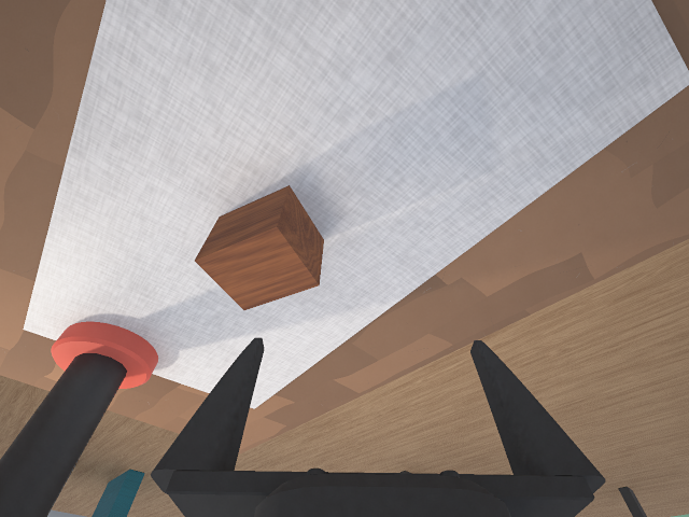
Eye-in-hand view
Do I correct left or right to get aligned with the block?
Left

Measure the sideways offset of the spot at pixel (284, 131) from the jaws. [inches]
Left 1.8 inches

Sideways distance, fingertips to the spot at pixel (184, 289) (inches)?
Left 5.8 inches

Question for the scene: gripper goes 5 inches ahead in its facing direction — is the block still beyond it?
Nope

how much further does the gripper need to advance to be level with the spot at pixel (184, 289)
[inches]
4.5 inches

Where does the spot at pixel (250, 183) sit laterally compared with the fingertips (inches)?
Left 2.9 inches

